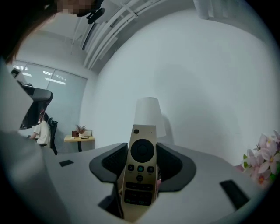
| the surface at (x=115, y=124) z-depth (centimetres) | 68.9 |
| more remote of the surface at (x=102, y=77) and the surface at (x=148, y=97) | surface at (x=102, y=77) |
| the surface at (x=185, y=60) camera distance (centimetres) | 32.1 |
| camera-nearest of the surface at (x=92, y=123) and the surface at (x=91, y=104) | surface at (x=92, y=123) |
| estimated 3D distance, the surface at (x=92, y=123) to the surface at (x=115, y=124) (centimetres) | 107.2 |
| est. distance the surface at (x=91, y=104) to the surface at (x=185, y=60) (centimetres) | 216.6 |
